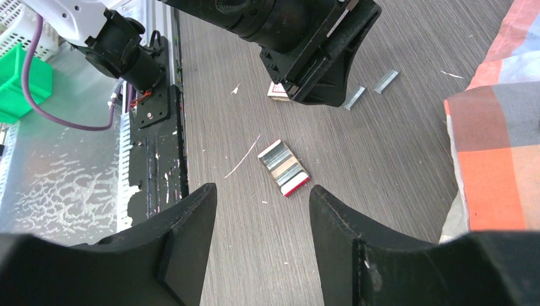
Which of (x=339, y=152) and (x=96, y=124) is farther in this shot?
(x=96, y=124)

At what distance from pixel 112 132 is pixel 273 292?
41.9 cm

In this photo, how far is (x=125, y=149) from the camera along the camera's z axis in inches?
19.36

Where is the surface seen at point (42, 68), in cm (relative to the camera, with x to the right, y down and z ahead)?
(-55.5, -21.7, 67.4)

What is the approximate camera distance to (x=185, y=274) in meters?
0.094

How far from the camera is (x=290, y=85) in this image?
0.239 meters

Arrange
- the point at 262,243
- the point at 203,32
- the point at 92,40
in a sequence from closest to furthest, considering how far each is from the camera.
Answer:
the point at 262,243 → the point at 92,40 → the point at 203,32

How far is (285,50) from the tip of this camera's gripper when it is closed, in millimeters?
136

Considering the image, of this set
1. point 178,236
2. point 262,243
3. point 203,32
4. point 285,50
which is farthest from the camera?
point 203,32

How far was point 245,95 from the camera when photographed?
431mm

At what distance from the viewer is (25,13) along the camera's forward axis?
63.9 cm

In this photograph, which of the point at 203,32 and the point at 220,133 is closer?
the point at 220,133

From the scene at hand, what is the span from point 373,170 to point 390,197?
35mm

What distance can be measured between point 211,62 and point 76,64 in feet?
1.364

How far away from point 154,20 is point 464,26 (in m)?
0.574

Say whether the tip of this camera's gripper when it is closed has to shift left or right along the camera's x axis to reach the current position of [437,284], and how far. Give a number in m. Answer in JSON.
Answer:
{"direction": "right", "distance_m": 0.030}

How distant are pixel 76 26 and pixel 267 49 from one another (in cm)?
28.0

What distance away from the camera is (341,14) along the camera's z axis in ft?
0.680

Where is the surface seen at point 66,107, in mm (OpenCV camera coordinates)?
(-455, -111, 620)

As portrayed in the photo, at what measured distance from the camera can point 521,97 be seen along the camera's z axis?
0.218 meters

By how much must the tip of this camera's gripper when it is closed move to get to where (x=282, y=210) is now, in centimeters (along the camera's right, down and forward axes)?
(2.3, 4.9, 19.6)

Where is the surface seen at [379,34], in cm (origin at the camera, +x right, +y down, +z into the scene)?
(15.4, -16.7, 37.5)

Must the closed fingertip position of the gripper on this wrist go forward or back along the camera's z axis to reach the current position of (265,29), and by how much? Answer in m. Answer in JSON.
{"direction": "forward", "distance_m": 0.056}

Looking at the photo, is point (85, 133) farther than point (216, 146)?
Yes

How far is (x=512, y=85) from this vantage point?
230 millimetres

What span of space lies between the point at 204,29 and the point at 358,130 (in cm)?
36.7

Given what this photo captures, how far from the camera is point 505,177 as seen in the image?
0.211m
